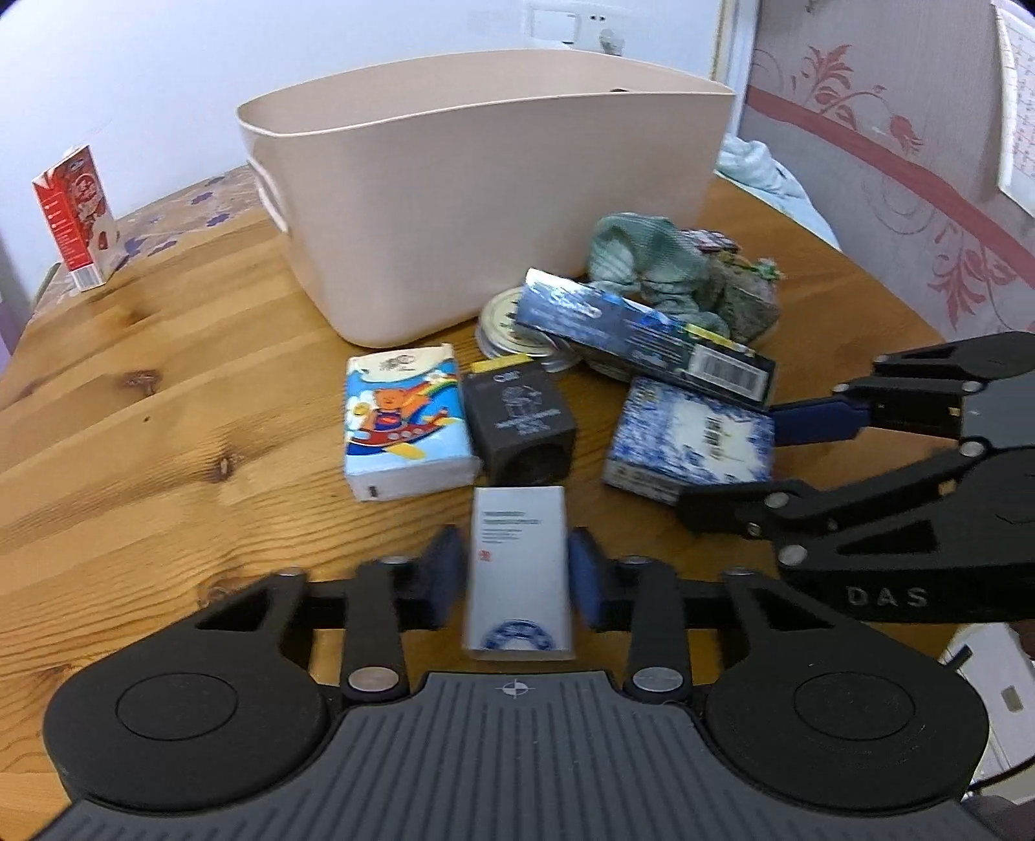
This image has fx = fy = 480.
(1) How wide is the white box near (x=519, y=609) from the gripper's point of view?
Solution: About 27mm.
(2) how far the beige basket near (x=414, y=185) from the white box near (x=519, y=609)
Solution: About 152mm.
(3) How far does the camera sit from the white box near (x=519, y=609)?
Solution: About 124mm.
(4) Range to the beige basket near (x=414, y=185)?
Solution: About 166mm.
